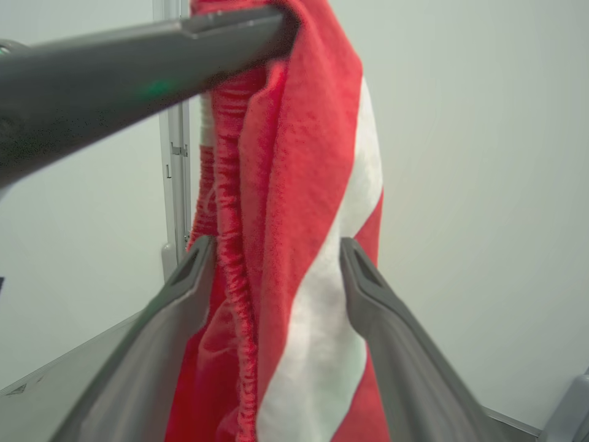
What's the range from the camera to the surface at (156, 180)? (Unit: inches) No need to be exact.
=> The depth is 27 in.
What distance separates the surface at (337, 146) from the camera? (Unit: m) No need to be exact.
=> Depth: 0.10 m.
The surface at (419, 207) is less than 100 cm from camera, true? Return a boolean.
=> true
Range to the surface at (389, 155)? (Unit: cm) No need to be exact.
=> Depth: 58 cm.
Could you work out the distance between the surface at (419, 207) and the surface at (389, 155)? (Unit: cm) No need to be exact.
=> Straight line: 11 cm.
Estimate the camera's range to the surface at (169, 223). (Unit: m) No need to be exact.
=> That's 0.77 m.
